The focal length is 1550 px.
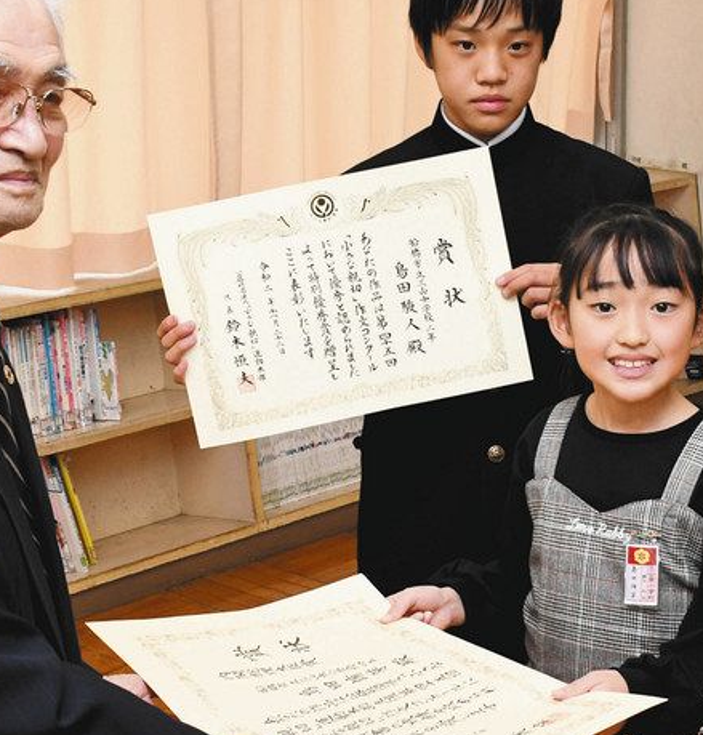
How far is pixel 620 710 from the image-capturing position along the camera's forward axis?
54.7 inches

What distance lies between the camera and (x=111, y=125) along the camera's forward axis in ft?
13.8

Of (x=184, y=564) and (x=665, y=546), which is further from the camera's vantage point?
(x=184, y=564)

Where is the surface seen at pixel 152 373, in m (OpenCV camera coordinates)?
(-0.58, 0.02, 4.50)

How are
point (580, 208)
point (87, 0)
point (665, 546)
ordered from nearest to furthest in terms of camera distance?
point (665, 546) < point (580, 208) < point (87, 0)

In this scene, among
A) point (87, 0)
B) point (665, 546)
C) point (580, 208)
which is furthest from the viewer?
point (87, 0)

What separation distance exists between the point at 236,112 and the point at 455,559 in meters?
2.62

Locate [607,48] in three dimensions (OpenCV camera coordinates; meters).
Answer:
(0.94, -1.17, 5.74)

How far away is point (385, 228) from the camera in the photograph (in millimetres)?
2228

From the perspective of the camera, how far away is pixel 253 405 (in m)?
2.18

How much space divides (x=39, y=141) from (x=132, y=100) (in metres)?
2.97

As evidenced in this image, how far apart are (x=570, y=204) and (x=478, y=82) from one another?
22 cm

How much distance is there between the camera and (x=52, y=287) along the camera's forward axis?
4.07 meters

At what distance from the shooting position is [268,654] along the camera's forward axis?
1560mm

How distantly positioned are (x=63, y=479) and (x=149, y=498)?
443 mm

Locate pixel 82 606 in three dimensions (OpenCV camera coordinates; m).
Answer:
(-0.72, 0.64, 4.14)

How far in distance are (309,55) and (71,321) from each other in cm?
122

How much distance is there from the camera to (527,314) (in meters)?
2.22

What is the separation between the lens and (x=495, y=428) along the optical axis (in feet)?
7.21

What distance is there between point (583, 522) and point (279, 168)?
3068 mm

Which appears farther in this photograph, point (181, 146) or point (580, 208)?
point (181, 146)

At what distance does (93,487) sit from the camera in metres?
4.37

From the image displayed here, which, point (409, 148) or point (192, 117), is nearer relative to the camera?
point (409, 148)
